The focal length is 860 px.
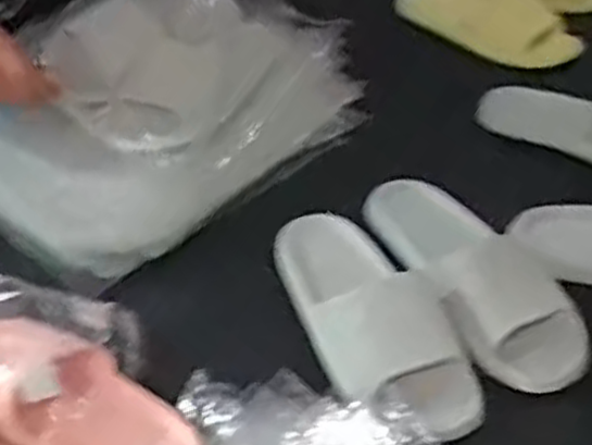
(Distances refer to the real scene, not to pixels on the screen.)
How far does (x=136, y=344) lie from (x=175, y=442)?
150mm

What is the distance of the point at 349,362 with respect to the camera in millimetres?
760

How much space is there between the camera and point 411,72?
1187 millimetres

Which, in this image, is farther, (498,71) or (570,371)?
(498,71)

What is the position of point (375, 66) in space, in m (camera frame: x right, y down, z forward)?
(0.109, -0.214, 1.205)

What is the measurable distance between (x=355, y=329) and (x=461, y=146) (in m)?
0.37

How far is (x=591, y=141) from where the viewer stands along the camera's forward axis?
102.2 centimetres

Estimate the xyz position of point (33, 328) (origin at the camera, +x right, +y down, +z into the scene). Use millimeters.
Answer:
(-222, 89, 714)

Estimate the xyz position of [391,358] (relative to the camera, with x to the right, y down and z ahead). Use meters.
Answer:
(0.085, 0.121, 0.760)

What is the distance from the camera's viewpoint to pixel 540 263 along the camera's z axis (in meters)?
0.85

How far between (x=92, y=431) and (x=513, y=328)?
1.246 ft

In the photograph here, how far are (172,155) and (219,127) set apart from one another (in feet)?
0.47

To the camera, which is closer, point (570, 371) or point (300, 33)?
point (570, 371)

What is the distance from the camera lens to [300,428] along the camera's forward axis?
62.3cm

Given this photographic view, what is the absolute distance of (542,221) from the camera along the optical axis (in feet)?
3.02

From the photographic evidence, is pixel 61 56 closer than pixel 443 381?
No

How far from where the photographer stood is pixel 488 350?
0.77 m

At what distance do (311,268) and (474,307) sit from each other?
0.16 metres

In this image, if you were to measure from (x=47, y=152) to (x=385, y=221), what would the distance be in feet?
1.18

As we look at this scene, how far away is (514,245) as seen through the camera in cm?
80.7

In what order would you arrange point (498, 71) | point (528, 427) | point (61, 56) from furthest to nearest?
point (498, 71) > point (61, 56) > point (528, 427)

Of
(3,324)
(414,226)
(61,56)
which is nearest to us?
(3,324)

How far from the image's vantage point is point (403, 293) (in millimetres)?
801
